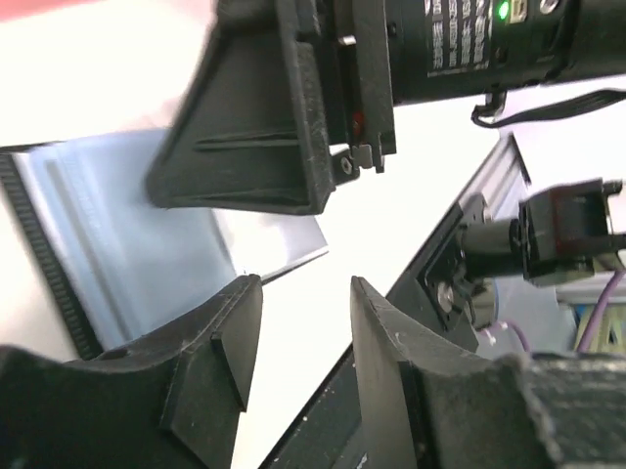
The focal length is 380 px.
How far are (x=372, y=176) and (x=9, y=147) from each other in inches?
9.98

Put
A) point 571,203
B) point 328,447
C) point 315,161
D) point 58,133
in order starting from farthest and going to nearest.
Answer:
1. point 571,203
2. point 328,447
3. point 58,133
4. point 315,161

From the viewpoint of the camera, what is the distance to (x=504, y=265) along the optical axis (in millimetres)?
385

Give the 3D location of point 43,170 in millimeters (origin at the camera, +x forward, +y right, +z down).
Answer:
(162, -117, -29)

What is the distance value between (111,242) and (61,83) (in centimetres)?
8.1

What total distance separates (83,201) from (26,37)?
8.1 cm

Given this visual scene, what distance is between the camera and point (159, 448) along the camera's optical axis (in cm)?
6.2

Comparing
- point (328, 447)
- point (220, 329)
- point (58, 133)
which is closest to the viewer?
point (220, 329)

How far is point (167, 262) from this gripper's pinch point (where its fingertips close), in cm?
7.9

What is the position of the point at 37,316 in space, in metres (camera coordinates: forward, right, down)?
(0.158, -0.117, 0.033)

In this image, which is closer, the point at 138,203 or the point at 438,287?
the point at 138,203

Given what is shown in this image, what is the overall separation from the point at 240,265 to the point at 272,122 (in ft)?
0.350

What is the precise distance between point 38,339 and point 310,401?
161 mm

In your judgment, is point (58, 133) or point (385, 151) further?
point (58, 133)

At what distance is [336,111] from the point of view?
139 millimetres

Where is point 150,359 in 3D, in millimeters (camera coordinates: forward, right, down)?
(66, -29, 21)

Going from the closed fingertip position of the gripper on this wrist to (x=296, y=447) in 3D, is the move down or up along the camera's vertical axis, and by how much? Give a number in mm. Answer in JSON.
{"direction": "down", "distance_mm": 115}

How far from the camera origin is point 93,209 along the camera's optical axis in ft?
0.552

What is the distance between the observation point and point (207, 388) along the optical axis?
7.8 centimetres

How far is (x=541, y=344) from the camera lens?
56.6 centimetres

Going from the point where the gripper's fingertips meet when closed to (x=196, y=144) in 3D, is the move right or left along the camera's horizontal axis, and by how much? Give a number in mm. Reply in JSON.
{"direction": "left", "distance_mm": 41}

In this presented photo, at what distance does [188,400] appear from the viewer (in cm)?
6.7

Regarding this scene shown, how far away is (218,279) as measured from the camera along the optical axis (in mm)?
206

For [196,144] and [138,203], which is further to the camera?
[138,203]

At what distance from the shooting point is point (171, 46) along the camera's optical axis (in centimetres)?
22.2

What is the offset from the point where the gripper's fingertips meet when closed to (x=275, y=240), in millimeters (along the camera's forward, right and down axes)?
(88, -21, -15)

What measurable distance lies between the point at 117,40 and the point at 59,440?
22.0 centimetres
